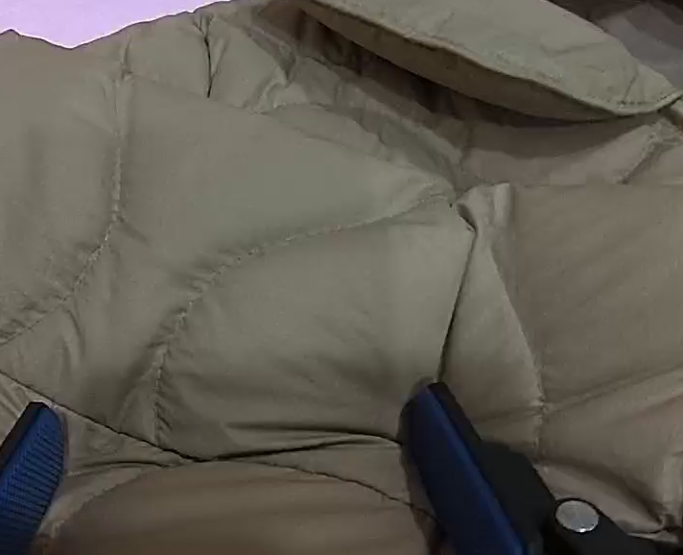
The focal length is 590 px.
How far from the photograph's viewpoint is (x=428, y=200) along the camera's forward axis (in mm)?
136

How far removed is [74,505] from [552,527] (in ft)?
0.29

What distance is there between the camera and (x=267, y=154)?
13.1 cm

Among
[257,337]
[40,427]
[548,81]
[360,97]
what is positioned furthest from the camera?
[360,97]

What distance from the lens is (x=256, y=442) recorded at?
0.366 ft

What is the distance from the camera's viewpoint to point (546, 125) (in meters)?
0.15

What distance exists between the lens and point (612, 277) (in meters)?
0.12

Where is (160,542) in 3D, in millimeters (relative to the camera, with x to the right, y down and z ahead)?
(-31, 49, 97)

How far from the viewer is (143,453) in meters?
0.11

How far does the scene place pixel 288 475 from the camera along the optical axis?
109mm

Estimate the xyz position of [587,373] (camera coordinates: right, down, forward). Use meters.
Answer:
(0.049, 0.019, 0.109)

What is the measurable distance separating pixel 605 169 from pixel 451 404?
0.261 feet

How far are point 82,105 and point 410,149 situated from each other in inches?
3.39

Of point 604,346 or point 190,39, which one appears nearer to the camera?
point 604,346

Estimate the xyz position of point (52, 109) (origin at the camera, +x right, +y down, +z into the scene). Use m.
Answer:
(-0.069, -0.041, 0.128)

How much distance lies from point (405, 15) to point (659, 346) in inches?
4.06

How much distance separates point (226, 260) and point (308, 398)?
3.3 cm

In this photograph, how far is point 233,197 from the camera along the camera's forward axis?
0.408 ft

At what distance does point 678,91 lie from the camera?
14.7 cm

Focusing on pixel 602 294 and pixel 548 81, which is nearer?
pixel 602 294

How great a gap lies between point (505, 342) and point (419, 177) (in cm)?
4.5

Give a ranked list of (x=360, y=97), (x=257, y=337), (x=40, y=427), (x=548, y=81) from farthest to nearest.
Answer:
(x=360, y=97) → (x=548, y=81) → (x=257, y=337) → (x=40, y=427)

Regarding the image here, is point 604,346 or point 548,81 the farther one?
point 548,81
